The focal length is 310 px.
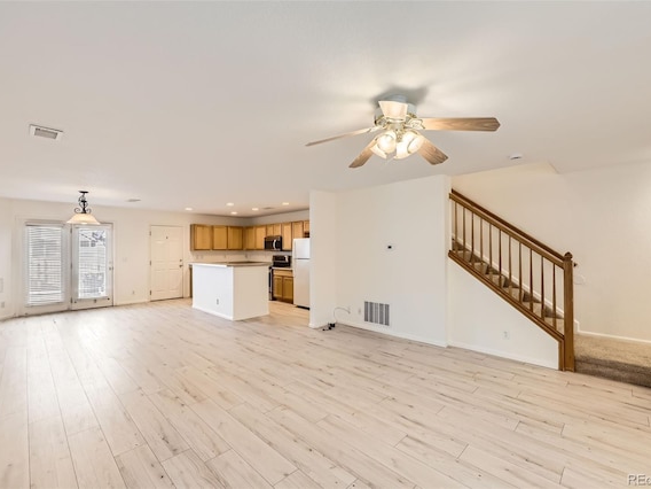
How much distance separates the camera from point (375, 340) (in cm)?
468

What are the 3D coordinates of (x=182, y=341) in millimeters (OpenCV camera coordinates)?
(-2152, 1467, 4698)

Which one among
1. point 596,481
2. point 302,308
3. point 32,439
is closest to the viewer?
point 596,481

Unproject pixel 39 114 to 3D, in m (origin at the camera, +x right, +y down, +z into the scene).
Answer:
(-2.13, -0.97, 2.35)

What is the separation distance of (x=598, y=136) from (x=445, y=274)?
2.26 metres

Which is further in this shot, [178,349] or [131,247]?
[131,247]

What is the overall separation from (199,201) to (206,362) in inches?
150

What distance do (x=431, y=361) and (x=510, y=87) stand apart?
3.08 m

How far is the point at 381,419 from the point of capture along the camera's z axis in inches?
99.0

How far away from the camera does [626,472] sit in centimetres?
186

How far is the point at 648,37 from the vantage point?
1.44 meters

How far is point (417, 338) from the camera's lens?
15.1 ft

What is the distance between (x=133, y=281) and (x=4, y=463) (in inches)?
252

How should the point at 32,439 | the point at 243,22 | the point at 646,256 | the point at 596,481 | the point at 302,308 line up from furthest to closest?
the point at 302,308
the point at 646,256
the point at 32,439
the point at 596,481
the point at 243,22

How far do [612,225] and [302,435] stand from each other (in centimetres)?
474

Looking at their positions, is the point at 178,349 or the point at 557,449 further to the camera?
the point at 178,349

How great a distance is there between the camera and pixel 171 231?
27.9ft

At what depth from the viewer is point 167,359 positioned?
393 cm

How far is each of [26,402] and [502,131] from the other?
16.2ft

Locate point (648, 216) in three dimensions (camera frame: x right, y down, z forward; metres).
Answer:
(4.15, -0.36, 3.80)

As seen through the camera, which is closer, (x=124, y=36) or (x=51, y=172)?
(x=124, y=36)

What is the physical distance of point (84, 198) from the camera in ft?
19.2

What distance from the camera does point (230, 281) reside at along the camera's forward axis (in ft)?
19.8
